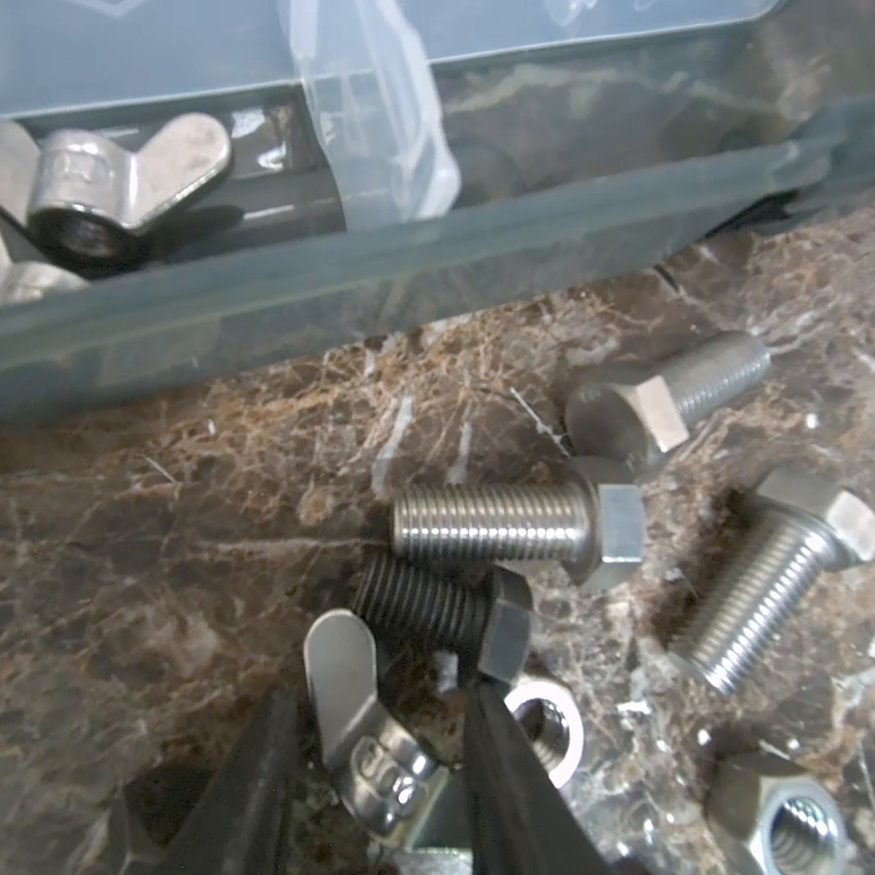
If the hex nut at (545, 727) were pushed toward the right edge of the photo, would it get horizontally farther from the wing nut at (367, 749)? Yes.
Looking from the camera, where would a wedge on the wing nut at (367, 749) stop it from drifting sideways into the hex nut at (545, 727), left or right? Right.
